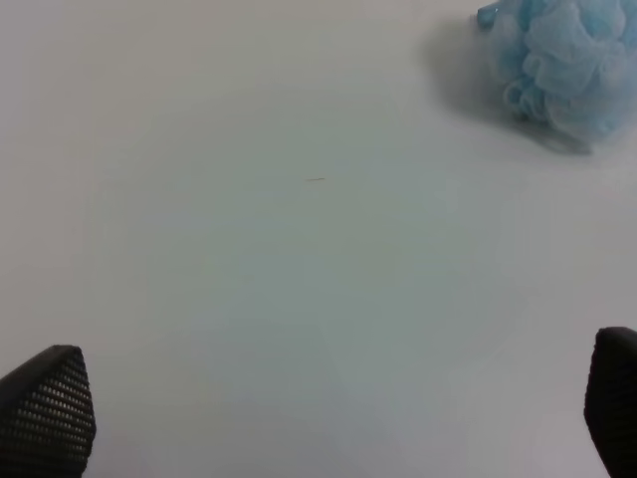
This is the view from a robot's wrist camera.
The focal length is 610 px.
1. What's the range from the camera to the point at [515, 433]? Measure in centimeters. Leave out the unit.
35.7
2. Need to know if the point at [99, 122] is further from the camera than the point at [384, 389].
Yes
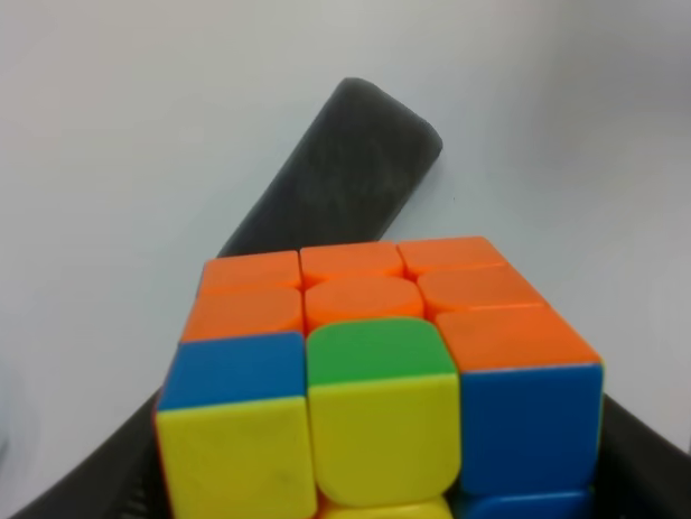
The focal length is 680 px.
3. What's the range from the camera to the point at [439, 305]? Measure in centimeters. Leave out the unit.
10.1
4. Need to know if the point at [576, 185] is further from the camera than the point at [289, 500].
Yes
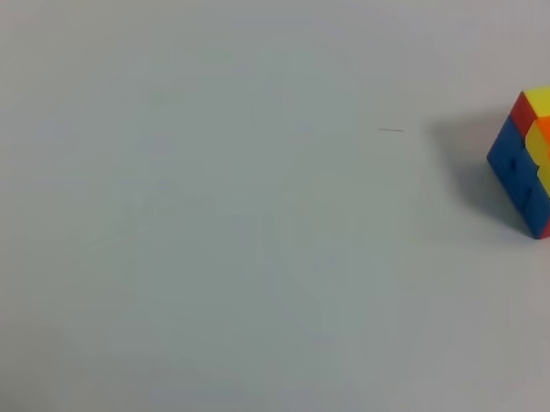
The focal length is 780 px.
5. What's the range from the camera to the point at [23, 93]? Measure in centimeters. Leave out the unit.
45.9
